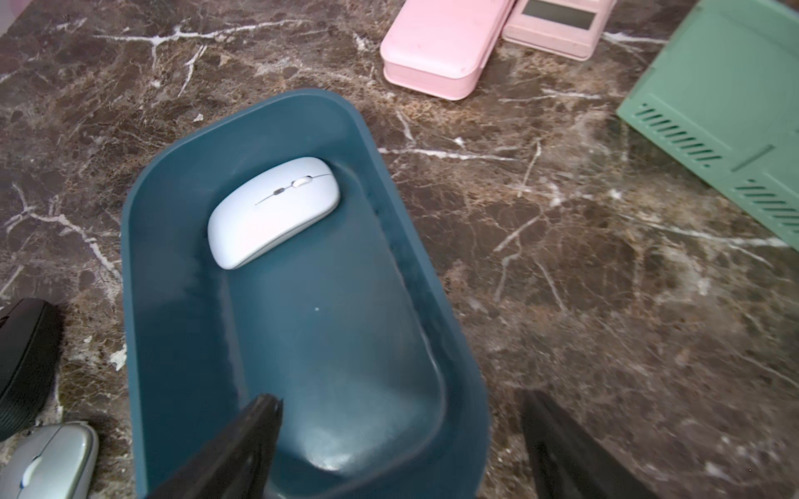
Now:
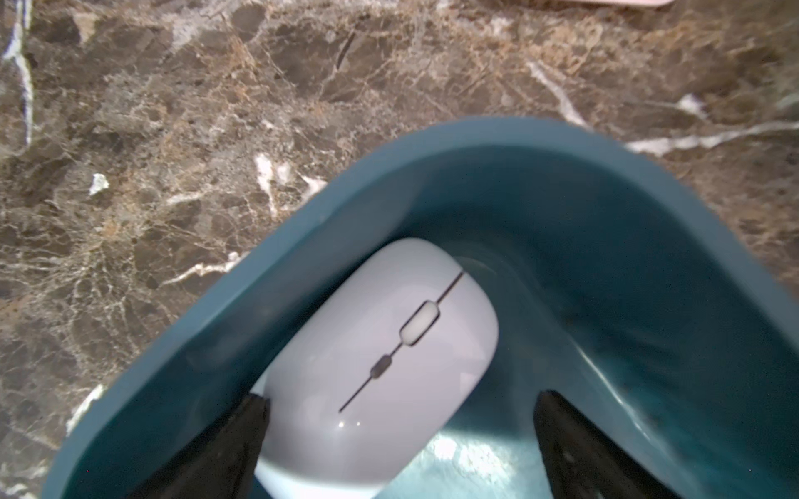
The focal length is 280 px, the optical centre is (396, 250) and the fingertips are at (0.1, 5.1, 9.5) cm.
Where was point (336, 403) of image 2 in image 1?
[254, 201]
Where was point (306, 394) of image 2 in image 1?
[242, 196]
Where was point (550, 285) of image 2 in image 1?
[371, 193]
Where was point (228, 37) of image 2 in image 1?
[279, 76]
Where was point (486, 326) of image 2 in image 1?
[332, 193]
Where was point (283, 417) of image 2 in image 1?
[228, 203]
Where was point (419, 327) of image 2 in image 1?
[300, 182]
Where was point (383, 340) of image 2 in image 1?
[284, 182]
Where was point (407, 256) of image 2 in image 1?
[309, 160]
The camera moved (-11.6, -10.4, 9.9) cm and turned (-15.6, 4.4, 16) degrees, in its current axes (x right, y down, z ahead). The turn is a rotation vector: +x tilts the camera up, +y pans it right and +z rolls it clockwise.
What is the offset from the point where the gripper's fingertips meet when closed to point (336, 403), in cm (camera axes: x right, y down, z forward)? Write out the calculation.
Match in image 1: (254, 201)
Lens distortion: small
With the camera's turn undone = (254, 201) rotated by (15.6, -4.4, -16) degrees = (194, 164)
Disparity in y = 164 - 403 = -239 px
Pixels from centre = 164 - 250 = -86 px
Depth = (focal length × move down - pixels from centre × move ahead) / disparity = (280 × (-10.4) - (-86) × 9.9) / (-239) = (-2912 - (-851.4)) / (-239) = -2060.6 / (-239) = 8.6 cm
Right of the camera ≈ -1.9 cm
Down from the camera ≈ 4.4 cm
From the fingertips = (right, down, depth) - fingertips = (-1.9, 4.4, 8.6) - (0.1, 5.1, 9.5) = (-2.0, -0.7, -0.9) cm
If I closed now, would that point be between the fingertips? yes
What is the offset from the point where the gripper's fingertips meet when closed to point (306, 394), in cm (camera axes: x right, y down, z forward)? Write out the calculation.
Match in image 1: (242, 196)
Lens distortion: small, but non-square pixels can throw off triangulation
Estimated depth ≈ 9.4 cm
Right of the camera ≈ -3.0 cm
Down from the camera ≈ 4.5 cm
From the fingertips = (right, down, depth) - fingertips = (-3.0, 4.5, 9.4) - (0.1, 5.1, 9.5) = (-3.1, -0.6, -0.1) cm
If I closed now, would that point be between the fingertips? maybe
